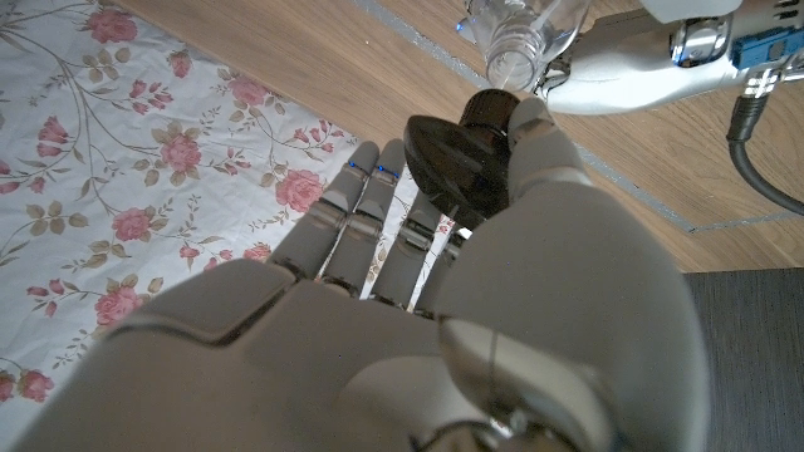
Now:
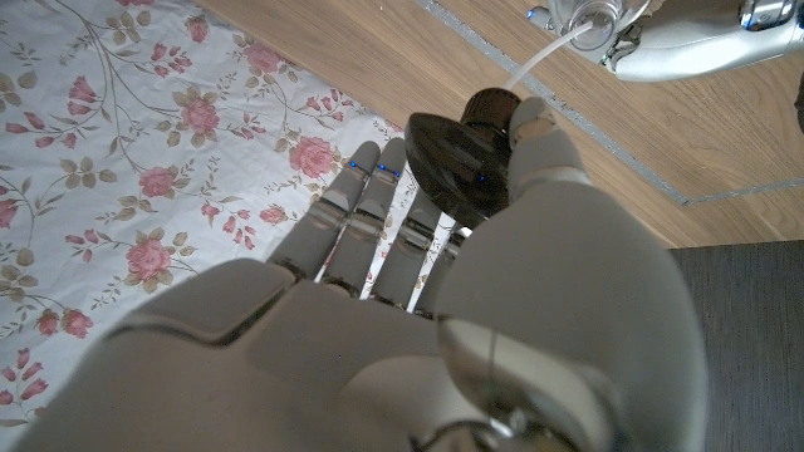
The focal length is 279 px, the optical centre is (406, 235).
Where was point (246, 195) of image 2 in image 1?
[229, 234]
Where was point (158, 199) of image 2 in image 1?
[133, 242]
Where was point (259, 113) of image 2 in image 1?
[244, 147]
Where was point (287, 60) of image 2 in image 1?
[273, 93]
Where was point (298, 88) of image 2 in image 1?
[285, 120]
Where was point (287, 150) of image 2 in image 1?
[273, 184]
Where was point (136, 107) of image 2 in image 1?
[112, 146]
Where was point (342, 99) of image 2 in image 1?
[331, 130]
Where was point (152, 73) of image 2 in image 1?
[130, 110]
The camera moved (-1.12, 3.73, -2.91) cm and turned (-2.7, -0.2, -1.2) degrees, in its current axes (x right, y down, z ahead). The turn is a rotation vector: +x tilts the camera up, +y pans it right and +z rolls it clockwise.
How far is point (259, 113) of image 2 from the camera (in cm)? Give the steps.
Same point in image 1: (244, 147)
Lens distortion: small, but non-square pixels can throw off triangulation
Estimated depth ≈ 53.4 cm
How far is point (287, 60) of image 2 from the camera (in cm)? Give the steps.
Same point in image 1: (273, 93)
Lens distortion: small, but non-square pixels can throw off triangulation
Estimated depth ≈ 55.7 cm
